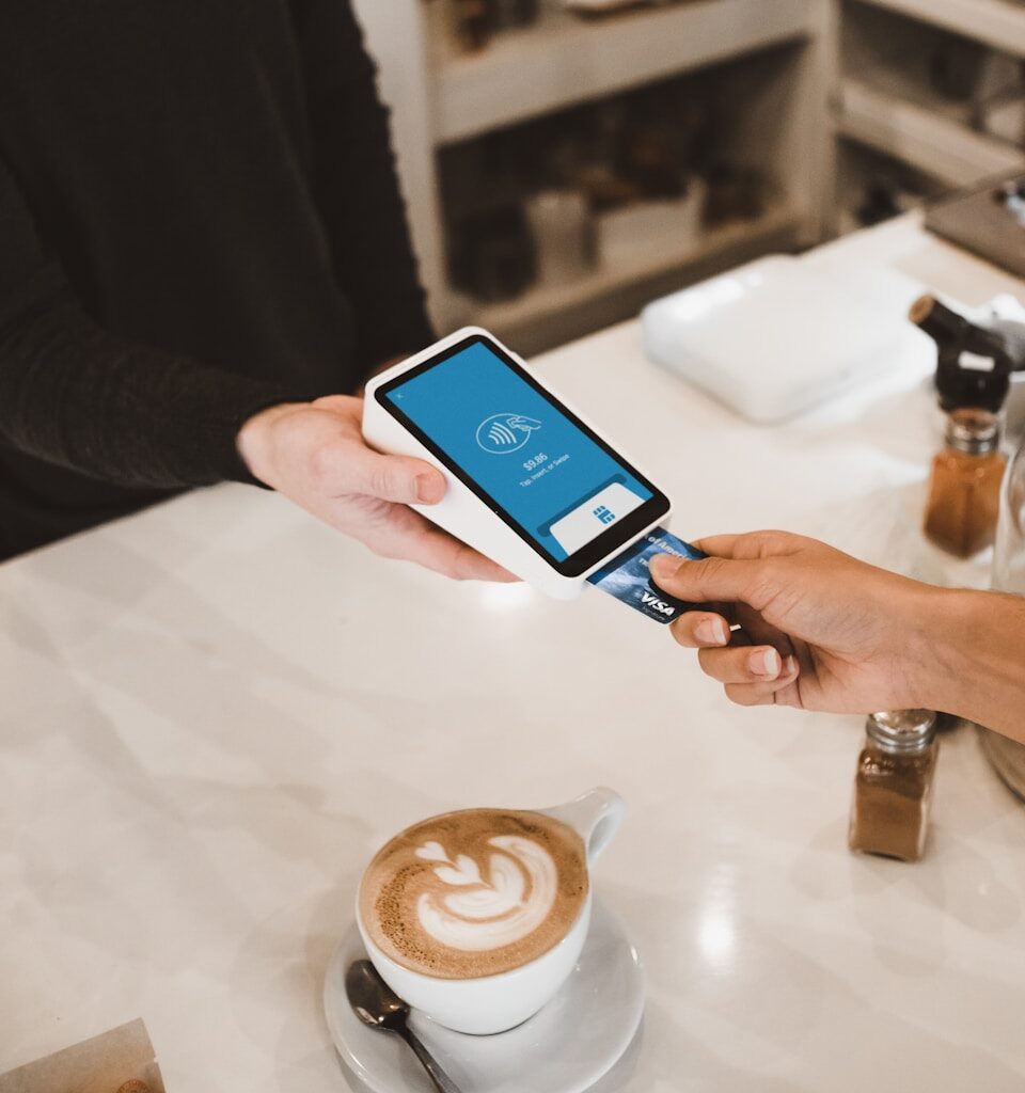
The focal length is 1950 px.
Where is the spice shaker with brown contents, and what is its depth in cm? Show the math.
Pixel: (895, 785)
Opposite edges: (884, 856), (905, 710)
Size in the image = √((905 - 884)² + (856 - 710)²) = 148 px
Real size ≈ 7.7 cm
Distance from the camera = focal length · real size / size in the image = 1950 · 7.7 / 148 = 101.5 cm
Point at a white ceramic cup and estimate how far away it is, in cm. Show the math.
Pixel: (520, 981)
Opposite edges: (439, 1022), (625, 806)
Size in the image = √((625 - 439)² + (1022 - 806)²) = 285 px
Real size ≈ 13.4 cm
Distance from the camera = focal length · real size / size in the image = 1950 · 13.4 / 285 = 91.7 cm
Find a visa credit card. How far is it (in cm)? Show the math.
Pixel: (639, 576)
Opposite edges: (612, 596), (695, 547)
Size in the image = √((695 - 612)² + (596 - 547)²) = 96 px
Real size ≈ 5.0 cm
Distance from the camera = focal length · real size / size in the image = 1950 · 5.0 / 96 = 101.6 cm
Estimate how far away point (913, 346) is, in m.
1.409
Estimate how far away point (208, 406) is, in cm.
116.5
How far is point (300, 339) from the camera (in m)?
1.501
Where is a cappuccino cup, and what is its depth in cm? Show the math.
Pixel: (485, 907)
Opposite edges: (384, 982), (623, 805)
Size in the image = √((623 - 384)² + (982 - 805)²) = 297 px
Real size ≈ 14.2 cm
Distance from the camera = focal length · real size / size in the image = 1950 · 14.2 / 297 = 93.2 cm
